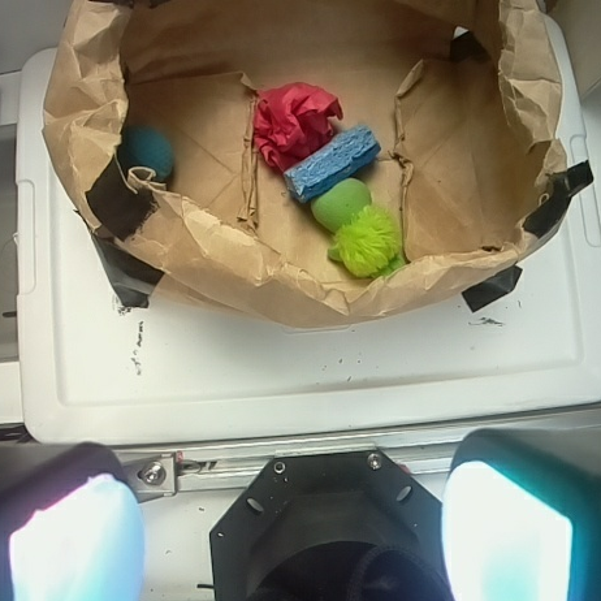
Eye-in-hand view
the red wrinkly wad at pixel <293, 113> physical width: 5.9 centimetres
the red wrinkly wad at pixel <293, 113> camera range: 26.1 centimetres
